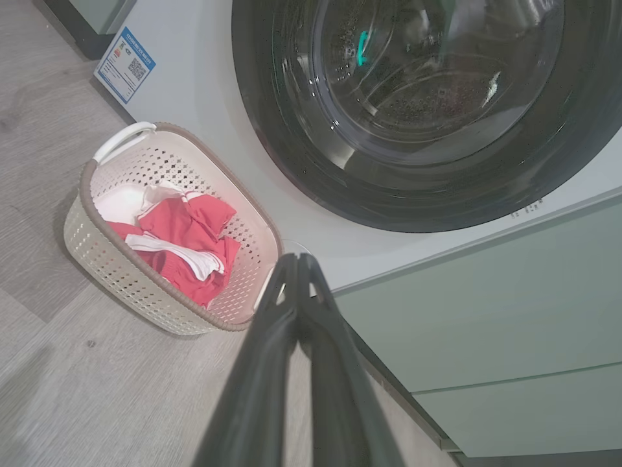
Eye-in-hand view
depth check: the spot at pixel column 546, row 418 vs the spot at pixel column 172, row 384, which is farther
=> spot at pixel column 546, row 418
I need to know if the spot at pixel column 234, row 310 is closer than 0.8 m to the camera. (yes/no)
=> Yes
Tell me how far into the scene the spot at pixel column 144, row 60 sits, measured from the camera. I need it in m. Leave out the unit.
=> 0.534
